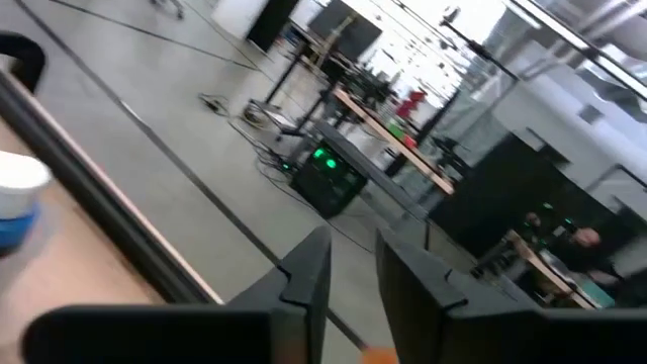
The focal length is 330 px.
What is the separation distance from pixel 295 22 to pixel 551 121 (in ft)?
11.694

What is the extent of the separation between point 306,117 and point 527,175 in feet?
7.583

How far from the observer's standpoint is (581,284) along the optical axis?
290.9cm

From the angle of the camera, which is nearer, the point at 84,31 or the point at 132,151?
the point at 132,151

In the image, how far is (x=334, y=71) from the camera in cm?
317.7

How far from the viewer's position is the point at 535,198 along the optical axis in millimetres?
3262

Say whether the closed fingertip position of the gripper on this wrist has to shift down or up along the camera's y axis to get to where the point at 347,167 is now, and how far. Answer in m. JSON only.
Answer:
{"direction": "up", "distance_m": 0.153}

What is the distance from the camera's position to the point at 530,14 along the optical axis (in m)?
3.195

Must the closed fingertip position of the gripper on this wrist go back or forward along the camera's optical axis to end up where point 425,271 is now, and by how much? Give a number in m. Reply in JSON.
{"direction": "back", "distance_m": 0.036}

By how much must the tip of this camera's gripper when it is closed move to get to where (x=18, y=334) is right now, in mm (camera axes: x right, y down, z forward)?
(-190, 70, 83)

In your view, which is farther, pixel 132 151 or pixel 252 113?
pixel 252 113

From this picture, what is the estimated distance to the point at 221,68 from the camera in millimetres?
4009

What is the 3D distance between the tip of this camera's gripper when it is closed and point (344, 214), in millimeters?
2826

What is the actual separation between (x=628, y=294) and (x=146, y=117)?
4.239 metres

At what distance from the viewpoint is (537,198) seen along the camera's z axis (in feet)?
10.687

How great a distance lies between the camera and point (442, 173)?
2745mm

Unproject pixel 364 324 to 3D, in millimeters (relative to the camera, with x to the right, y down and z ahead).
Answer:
(242, 824, 1930)

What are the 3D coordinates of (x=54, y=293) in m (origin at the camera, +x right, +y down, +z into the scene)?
(-0.182, 0.074, 0.220)

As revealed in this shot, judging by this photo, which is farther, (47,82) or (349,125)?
(349,125)

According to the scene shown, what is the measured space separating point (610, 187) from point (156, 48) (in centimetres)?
479.2

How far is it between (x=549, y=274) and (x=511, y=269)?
32.8cm

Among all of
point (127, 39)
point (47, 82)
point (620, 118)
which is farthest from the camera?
point (620, 118)

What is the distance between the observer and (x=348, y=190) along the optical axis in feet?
8.664

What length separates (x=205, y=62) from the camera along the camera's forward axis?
12.447 ft

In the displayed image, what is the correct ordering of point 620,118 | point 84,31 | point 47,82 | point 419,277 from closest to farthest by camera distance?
point 419,277 → point 47,82 → point 84,31 → point 620,118

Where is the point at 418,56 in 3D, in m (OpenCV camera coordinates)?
(1.048, -1.417, 3.620)

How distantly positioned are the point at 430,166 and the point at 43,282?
2667mm
